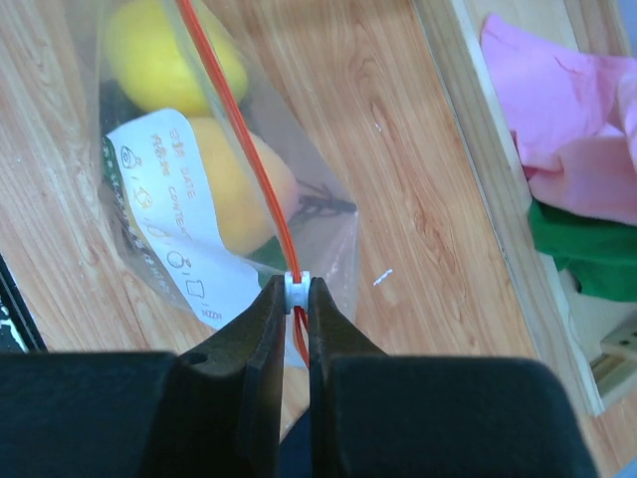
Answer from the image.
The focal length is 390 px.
Please report the distance between the lens and the spot at 361,97. In inches, please. Number only. Answer: 15.7
From the camera's point of view, is the spot at 121,320 more than 20 inches away? Answer: No.
nearer the camera? the spot at 167,120 or the spot at 587,245 Answer: spot at 167,120
